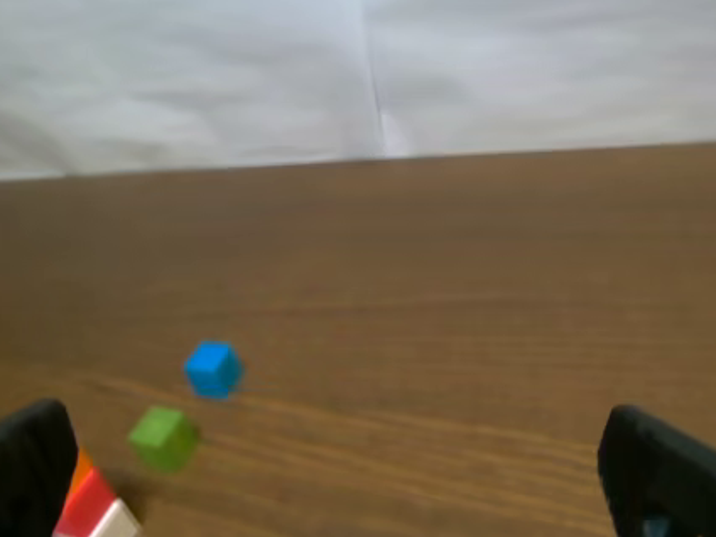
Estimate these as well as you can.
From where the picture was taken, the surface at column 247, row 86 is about 68 cm away.
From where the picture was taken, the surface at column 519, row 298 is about 41 cm away.
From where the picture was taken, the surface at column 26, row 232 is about 70 cm away.
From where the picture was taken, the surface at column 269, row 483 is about 32 cm away.
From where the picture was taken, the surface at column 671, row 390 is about 32 cm away.
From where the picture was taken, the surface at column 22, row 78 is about 77 cm away.
